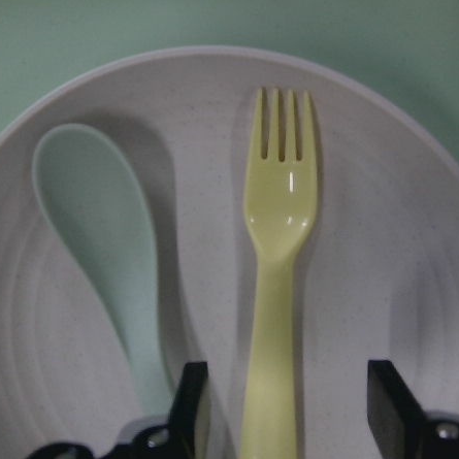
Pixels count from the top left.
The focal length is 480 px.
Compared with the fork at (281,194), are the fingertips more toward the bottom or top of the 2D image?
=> bottom
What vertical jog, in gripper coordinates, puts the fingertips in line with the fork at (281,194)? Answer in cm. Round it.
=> up 6 cm
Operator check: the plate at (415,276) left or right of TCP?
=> right
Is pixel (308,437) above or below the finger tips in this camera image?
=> below
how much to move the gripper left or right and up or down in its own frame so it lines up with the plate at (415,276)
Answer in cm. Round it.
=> right 4 cm; up 4 cm
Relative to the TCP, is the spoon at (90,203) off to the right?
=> no
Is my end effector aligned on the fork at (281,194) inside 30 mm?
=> no
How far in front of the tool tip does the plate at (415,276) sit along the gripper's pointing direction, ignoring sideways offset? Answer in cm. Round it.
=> 1 cm
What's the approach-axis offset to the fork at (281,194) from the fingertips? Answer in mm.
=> 12 mm
